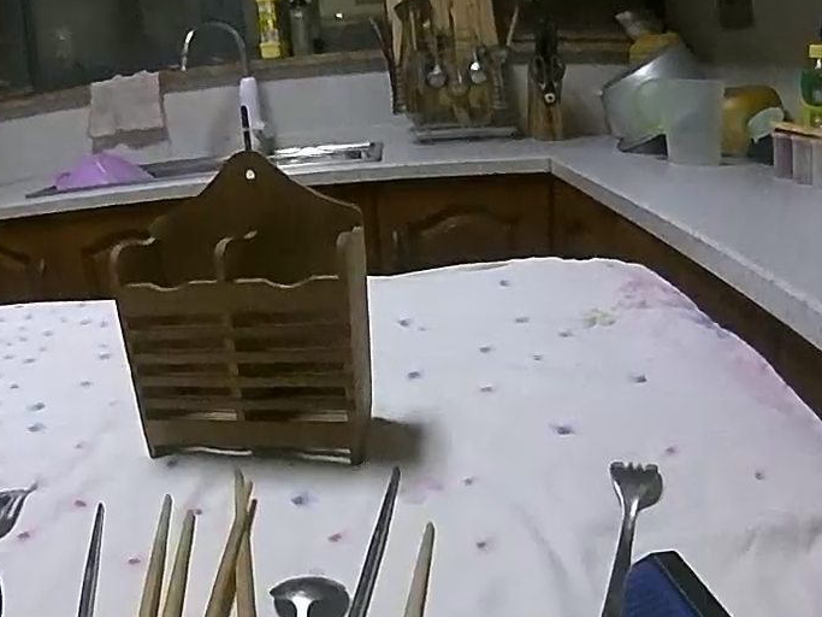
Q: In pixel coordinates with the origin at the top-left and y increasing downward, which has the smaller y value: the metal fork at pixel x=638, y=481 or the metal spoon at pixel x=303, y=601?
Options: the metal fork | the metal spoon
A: the metal fork
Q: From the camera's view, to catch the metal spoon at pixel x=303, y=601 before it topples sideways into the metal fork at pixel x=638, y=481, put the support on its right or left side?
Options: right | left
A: right
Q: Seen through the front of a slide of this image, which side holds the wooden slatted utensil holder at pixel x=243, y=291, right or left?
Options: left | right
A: left
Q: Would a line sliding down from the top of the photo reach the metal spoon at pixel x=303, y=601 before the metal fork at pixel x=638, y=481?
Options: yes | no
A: no
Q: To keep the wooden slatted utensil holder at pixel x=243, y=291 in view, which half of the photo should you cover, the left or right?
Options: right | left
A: right
